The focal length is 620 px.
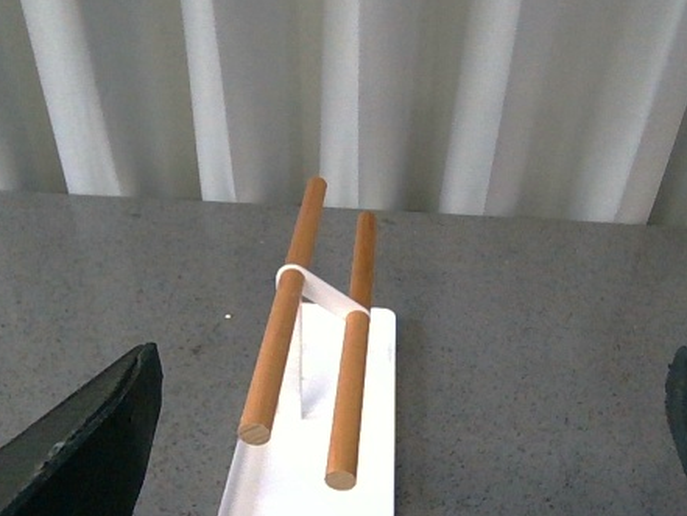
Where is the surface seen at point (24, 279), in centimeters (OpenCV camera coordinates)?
(-29.9, 2.0, 58.4)

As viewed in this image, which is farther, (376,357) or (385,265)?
(385,265)

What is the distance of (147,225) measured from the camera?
68.1 cm

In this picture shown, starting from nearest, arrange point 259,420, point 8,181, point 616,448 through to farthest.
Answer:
point 259,420, point 616,448, point 8,181

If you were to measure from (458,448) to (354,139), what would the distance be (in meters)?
0.344

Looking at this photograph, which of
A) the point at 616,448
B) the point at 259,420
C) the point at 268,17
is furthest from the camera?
the point at 268,17

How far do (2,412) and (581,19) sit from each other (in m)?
0.607

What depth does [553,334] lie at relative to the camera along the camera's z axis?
54.2 centimetres

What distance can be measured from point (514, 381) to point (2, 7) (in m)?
0.620

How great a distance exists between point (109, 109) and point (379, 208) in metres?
0.313

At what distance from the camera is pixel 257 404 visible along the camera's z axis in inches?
10.86

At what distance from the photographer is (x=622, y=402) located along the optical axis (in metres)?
0.475

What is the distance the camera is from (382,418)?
0.451 meters

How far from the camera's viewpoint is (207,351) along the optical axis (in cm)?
50.8

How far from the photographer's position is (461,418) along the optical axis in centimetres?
45.7

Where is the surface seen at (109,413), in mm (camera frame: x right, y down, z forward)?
(-30, 20, 81)

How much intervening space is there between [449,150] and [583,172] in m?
0.159

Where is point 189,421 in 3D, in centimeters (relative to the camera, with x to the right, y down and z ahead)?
(-10.9, 11.6, 44.6)

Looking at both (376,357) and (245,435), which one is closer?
(245,435)

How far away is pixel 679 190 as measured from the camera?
2.321 ft

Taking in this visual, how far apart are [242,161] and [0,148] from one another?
0.942 ft

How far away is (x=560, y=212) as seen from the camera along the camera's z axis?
73.2 cm

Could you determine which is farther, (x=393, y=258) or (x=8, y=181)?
(x=8, y=181)
